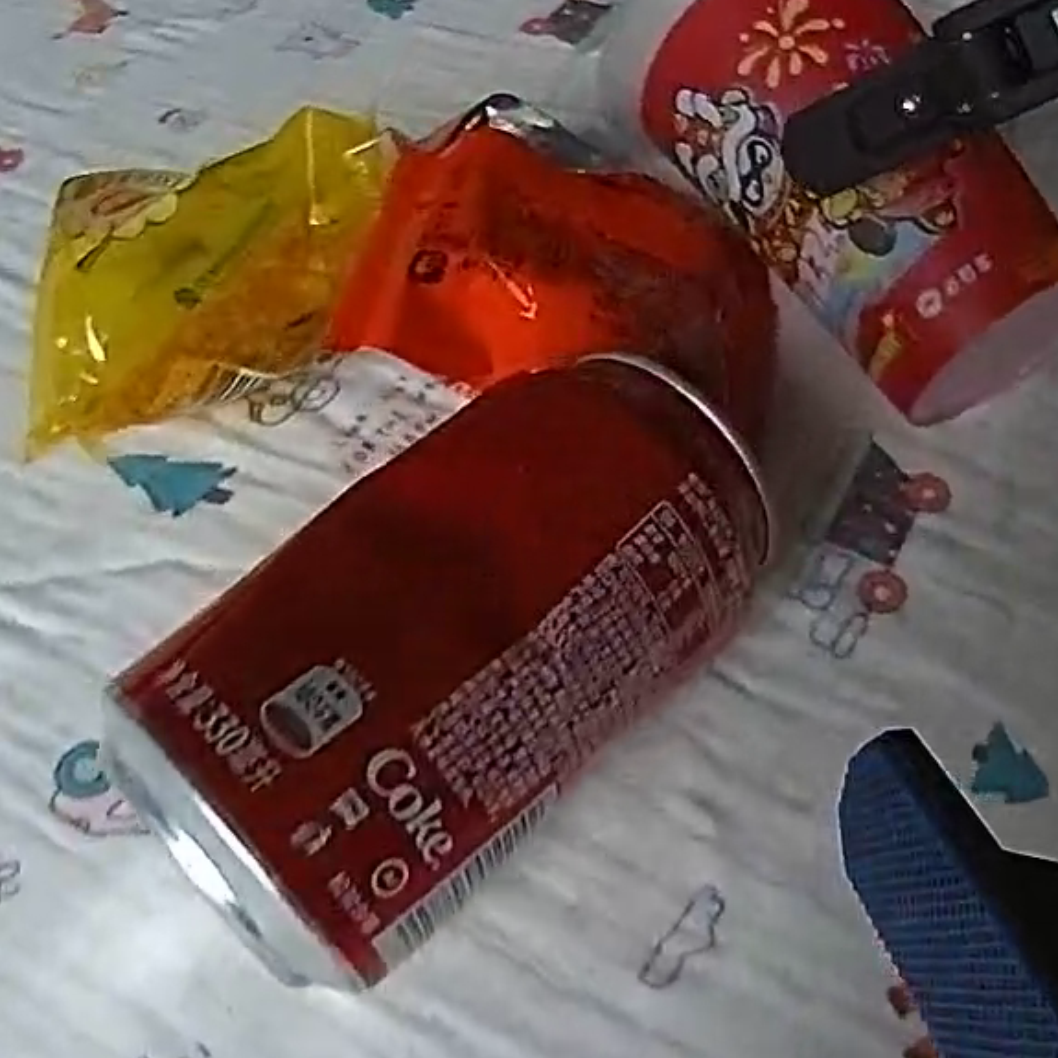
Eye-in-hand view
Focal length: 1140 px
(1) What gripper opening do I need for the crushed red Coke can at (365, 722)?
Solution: 5.7cm
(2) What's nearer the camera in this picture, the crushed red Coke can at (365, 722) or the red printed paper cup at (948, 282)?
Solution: the crushed red Coke can
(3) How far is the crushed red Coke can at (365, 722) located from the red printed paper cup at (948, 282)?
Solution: 15.4cm
